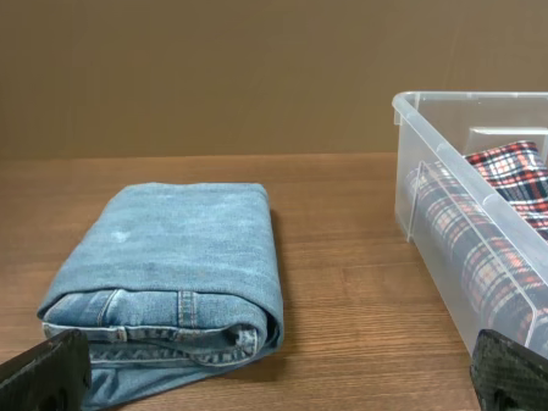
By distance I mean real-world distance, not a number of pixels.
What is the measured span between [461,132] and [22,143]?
615 mm

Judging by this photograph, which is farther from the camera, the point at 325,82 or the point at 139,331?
the point at 325,82

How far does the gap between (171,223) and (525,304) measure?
0.29 meters

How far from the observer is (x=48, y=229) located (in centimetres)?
44.6

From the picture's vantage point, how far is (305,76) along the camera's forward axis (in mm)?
563

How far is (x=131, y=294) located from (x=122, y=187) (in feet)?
0.96

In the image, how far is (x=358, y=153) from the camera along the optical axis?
623 millimetres

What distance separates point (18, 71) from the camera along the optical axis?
1.816 feet

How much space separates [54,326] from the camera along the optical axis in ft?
0.85

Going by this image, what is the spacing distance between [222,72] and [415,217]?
337 millimetres

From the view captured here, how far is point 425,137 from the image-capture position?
12.41 inches

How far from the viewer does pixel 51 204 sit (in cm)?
49.5

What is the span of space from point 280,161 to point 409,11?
268 mm

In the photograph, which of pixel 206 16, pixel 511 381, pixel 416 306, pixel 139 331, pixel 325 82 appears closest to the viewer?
pixel 511 381

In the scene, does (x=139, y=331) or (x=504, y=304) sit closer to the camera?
(x=504, y=304)

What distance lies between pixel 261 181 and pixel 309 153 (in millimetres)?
118

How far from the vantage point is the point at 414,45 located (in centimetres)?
54.3

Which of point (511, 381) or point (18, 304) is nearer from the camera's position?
point (511, 381)

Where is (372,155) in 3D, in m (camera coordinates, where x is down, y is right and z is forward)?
(-0.078, 0.154, 0.612)

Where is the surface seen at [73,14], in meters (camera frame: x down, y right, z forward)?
(-0.249, -0.259, 0.519)

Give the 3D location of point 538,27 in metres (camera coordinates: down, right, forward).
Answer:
(-0.244, 0.363, 0.529)

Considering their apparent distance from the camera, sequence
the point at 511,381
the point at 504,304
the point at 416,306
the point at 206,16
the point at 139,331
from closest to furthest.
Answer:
the point at 511,381
the point at 504,304
the point at 139,331
the point at 416,306
the point at 206,16

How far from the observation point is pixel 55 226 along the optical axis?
1.488ft
